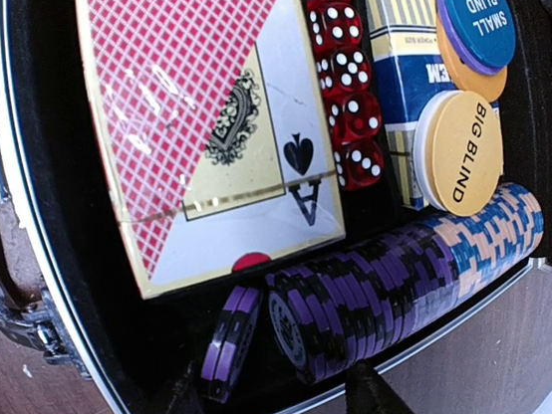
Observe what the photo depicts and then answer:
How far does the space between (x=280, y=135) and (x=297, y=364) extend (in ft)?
0.232

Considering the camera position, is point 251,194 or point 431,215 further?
point 431,215

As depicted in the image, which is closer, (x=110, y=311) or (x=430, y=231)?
(x=110, y=311)

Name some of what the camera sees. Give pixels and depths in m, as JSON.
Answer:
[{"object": "blue deck", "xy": [398, 35], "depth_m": 0.102}, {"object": "blue disc", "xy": [477, 15], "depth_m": 0.100}, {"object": "red card deck", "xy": [210, 119], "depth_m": 0.084}]

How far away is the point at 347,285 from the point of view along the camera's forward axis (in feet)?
0.316

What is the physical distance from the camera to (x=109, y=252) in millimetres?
80

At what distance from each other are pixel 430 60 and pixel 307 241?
3.15 inches

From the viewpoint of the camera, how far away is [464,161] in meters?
0.110

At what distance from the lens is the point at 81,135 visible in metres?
0.073

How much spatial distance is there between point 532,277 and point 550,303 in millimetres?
78

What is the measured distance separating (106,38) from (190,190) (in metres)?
0.046

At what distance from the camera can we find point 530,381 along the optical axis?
0.899 ft

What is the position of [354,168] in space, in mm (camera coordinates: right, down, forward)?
(26, -13, 110)

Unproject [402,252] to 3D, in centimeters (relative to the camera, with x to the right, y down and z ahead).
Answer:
(4.1, 1.5, 10.5)

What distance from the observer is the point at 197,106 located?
0.082 m

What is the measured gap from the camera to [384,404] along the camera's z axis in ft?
0.220

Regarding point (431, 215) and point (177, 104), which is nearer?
point (177, 104)

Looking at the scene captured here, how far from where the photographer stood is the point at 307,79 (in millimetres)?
92
